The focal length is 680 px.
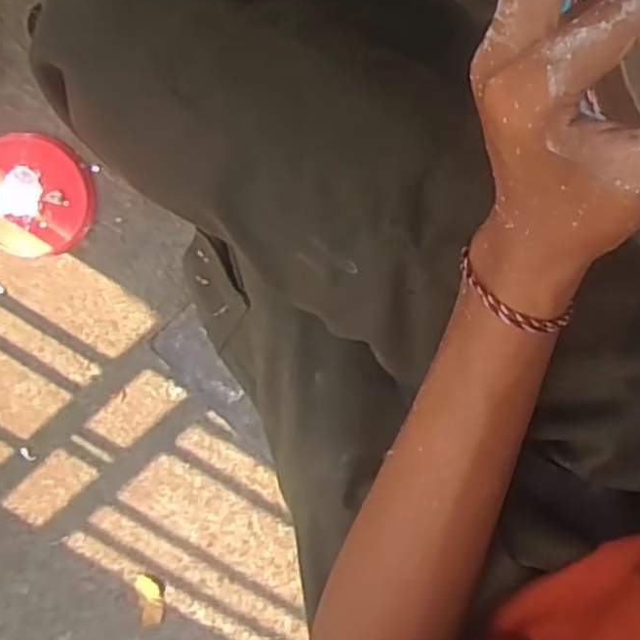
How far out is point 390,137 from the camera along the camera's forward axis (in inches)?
11.41

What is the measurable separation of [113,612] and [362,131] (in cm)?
115.5

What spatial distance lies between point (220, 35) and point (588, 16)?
166mm

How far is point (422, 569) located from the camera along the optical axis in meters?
0.317

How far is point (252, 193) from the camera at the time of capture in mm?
310

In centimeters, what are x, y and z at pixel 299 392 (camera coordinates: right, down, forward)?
(-0.8, 3.6, 38.9)

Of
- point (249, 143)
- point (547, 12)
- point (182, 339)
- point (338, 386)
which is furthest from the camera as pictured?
point (182, 339)

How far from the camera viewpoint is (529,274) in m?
0.254

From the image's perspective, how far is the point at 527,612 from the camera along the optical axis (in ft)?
1.086

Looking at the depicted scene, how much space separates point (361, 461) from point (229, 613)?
972mm

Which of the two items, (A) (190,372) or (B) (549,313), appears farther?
(A) (190,372)

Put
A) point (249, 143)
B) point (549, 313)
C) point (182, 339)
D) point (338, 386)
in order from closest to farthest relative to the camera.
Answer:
1. point (549, 313)
2. point (249, 143)
3. point (338, 386)
4. point (182, 339)

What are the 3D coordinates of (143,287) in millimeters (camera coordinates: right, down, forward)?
(-261, -60, 1124)

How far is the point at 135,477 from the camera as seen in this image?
120.5cm

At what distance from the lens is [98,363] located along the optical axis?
1156 millimetres

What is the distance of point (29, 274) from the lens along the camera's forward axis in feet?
3.737

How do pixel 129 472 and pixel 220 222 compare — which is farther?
pixel 129 472

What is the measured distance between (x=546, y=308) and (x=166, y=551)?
1079mm

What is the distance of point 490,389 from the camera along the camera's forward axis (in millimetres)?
282

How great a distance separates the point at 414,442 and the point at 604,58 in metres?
0.188

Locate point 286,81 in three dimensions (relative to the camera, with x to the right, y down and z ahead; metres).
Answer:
(-0.015, -0.103, 0.289)

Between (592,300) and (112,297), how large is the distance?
938 mm
